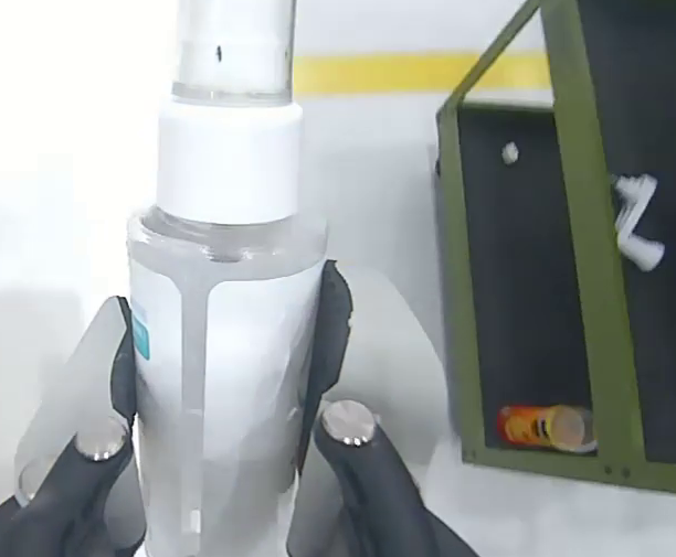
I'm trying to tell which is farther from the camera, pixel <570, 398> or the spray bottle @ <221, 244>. pixel <570, 398>
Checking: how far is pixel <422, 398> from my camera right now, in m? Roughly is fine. ~0.10 m
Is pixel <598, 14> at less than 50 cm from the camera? no
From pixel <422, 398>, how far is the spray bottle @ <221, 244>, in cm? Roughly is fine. ~5 cm
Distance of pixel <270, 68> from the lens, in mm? ~89 mm
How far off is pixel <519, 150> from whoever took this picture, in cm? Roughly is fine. ~107 cm
